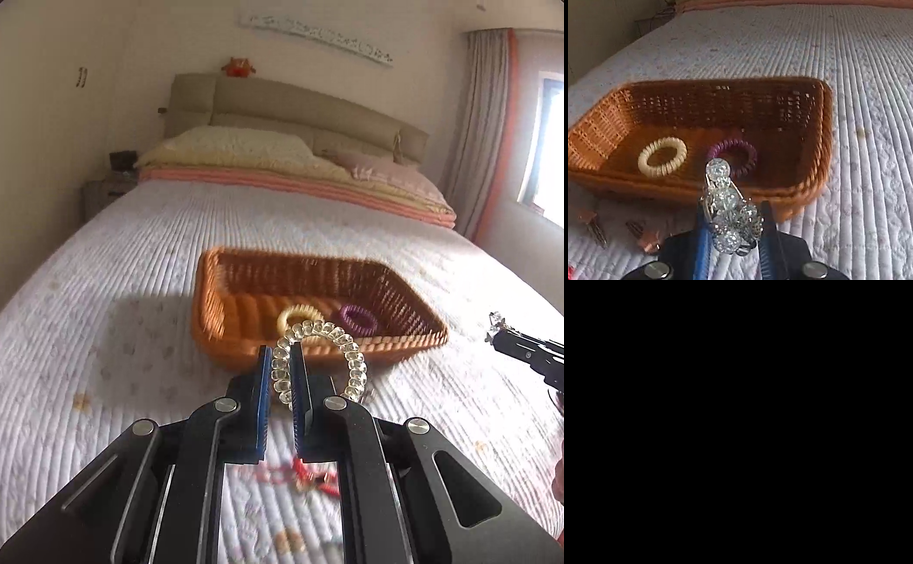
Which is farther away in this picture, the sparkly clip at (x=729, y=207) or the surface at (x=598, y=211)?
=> The surface at (x=598, y=211)
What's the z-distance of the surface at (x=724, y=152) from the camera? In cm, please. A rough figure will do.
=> Approximately 32 cm
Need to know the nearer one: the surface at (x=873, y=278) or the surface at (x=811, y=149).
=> The surface at (x=873, y=278)
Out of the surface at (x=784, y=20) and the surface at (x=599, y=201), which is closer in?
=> The surface at (x=599, y=201)
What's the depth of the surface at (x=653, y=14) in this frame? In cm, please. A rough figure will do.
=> Approximately 196 cm
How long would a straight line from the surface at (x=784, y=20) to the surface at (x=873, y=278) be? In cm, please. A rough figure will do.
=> Approximately 79 cm
